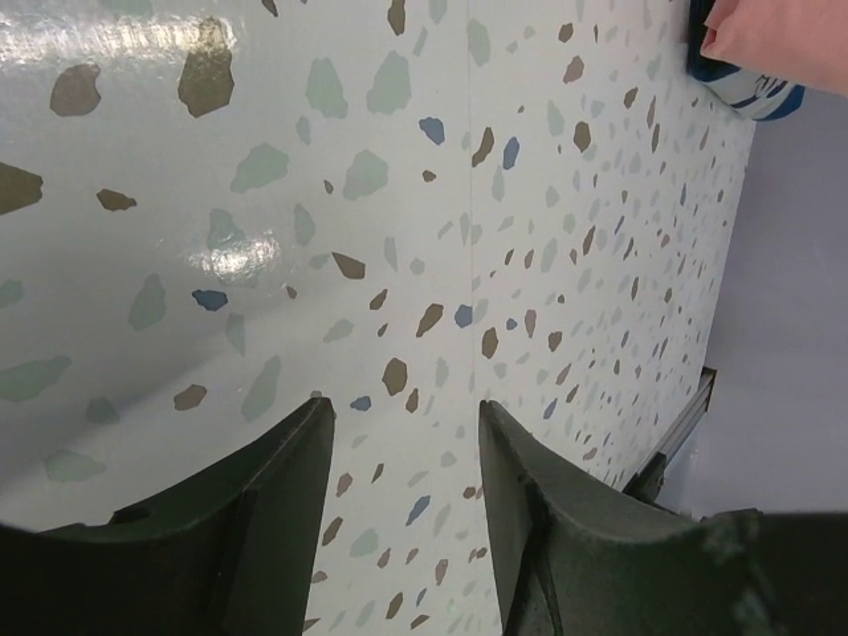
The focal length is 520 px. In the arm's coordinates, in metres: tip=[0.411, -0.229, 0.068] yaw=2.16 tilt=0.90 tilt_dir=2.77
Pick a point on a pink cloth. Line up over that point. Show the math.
Pink cloth: pixel (793, 40)
Spot straight below the gripper: (293, 349)
Gap right in the image ≈ 0.361 m
Gap up in the image ≈ 0.129 m
Image right, in the arm's axes = (cos(yaw), sin(yaw)) = (cos(2.16), sin(2.16)) = (-0.556, 0.831)
Image up, in the arm's axes = (-sin(yaw), cos(yaw)) = (-0.831, -0.556)
Move = gap right · image right + gap up · image up = 0.361 · (-0.556, 0.831) + 0.129 · (-0.831, -0.556) = (-0.308, 0.228) m
Goal = tip + move = (0.411, -0.229) + (-0.308, 0.228) = (0.103, -0.001) m
Distance to move = √((-0.308)² + 0.228²) = 0.383 m
Lined up already (within 0.02 m)? 0.383 ≥ 0.02, so no
